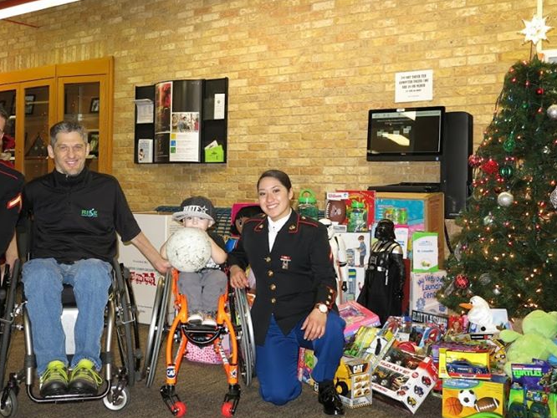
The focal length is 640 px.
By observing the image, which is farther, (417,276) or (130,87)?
(130,87)

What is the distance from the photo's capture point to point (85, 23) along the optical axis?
24.9 ft

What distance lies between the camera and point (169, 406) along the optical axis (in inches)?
117

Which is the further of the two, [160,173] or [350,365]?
[160,173]

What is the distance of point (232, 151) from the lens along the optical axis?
6.54 meters

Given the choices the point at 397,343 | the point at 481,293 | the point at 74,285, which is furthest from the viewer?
the point at 481,293

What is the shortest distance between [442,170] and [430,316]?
1.38m

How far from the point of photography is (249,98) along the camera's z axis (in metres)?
6.39

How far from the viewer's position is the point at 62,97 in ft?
25.6

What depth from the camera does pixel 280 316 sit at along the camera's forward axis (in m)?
3.24

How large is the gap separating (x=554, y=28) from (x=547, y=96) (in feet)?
3.64

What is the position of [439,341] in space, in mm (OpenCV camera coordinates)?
(883, 729, 3585)

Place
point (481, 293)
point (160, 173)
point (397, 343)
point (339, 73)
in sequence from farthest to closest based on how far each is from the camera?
1. point (160, 173)
2. point (339, 73)
3. point (481, 293)
4. point (397, 343)

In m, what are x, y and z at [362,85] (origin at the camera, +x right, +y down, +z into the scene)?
(0.75, -1.11, 5.74)

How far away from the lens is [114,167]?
295 inches

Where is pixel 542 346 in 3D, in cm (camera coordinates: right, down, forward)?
(124, 65, 310)

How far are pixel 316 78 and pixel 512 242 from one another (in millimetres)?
2564

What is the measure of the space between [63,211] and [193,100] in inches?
145

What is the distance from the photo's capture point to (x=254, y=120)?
20.9 feet

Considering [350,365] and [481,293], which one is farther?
[481,293]

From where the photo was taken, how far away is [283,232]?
326 cm

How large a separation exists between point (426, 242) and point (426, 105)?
138 cm

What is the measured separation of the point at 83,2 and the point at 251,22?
2.55m
